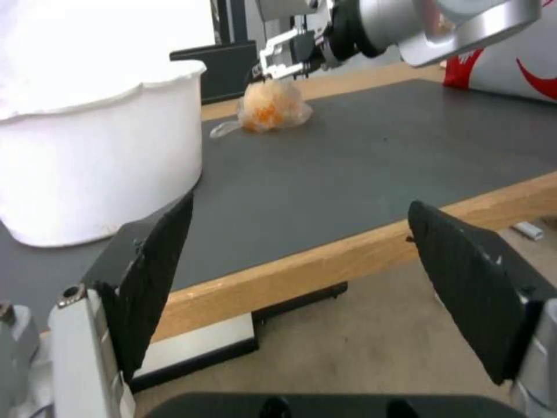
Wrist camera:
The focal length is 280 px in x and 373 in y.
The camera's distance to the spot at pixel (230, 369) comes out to 107.7 centimetres.
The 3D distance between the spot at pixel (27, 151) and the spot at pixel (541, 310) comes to 29.0 centimetres.
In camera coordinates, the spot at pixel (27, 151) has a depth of 20.6 centimetres.
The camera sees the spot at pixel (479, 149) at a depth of 32.2 centimetres.
